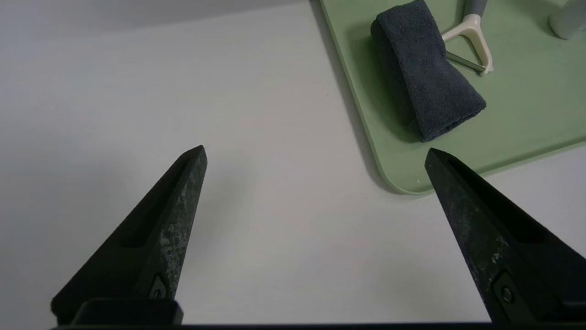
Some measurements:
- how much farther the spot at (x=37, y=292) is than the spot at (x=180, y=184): 12.2 cm.
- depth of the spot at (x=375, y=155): 27.4 cm.
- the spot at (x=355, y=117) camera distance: 28.8 cm.
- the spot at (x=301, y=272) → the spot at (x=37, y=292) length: 20.0 cm.
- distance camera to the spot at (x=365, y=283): 25.3 cm.
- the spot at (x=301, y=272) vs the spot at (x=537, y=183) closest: The spot at (x=301, y=272).
